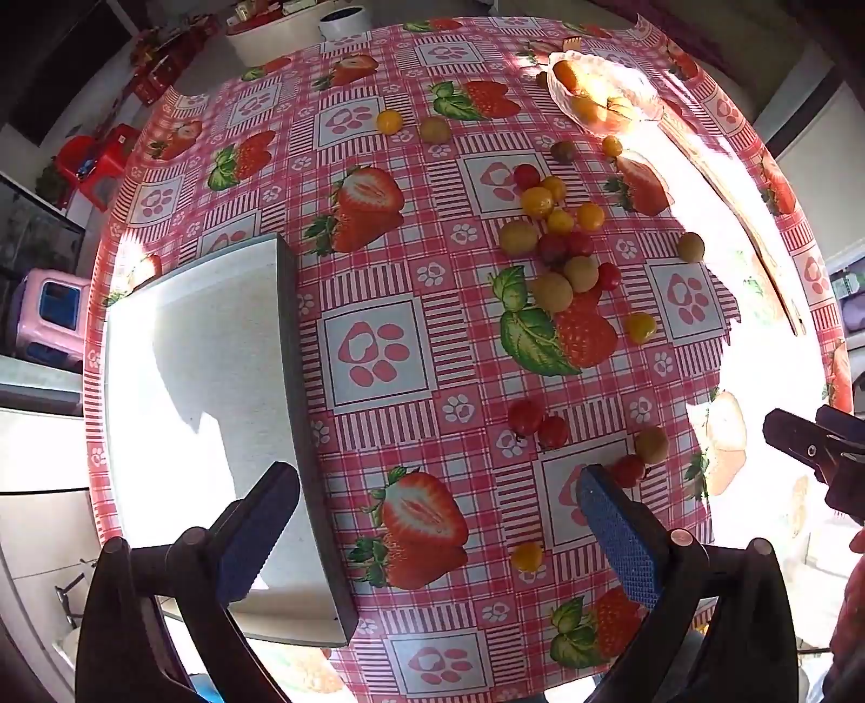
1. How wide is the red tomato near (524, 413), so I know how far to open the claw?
Maybe 2.1 cm.
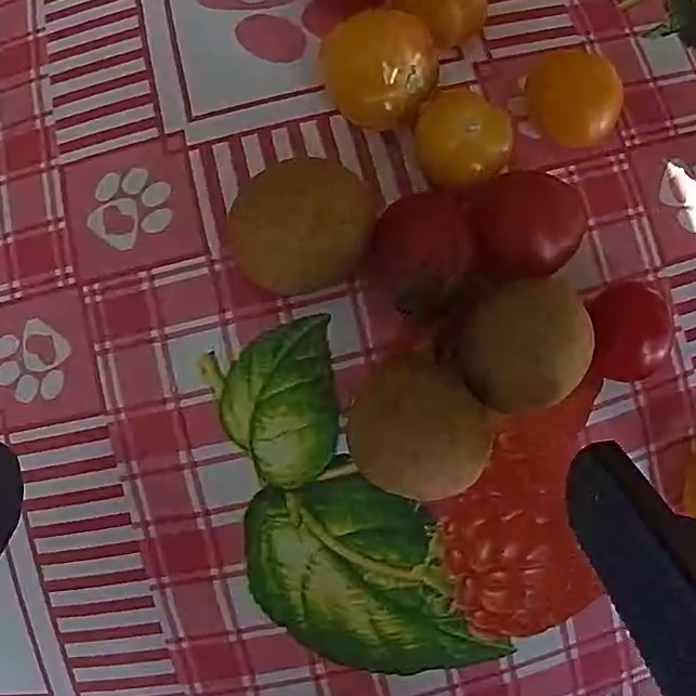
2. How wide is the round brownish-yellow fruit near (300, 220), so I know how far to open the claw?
Maybe 2.6 cm.
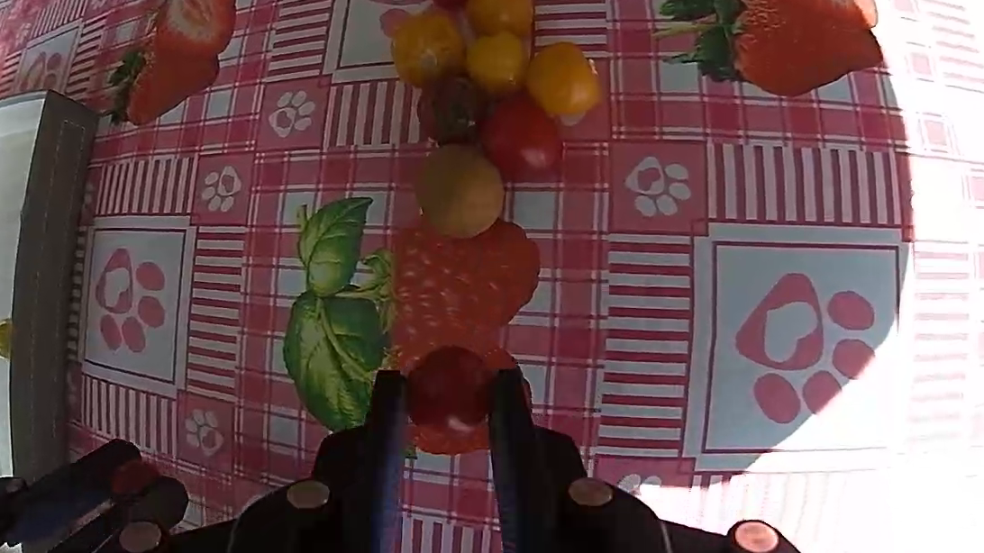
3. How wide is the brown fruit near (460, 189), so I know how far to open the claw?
Maybe 2.4 cm.
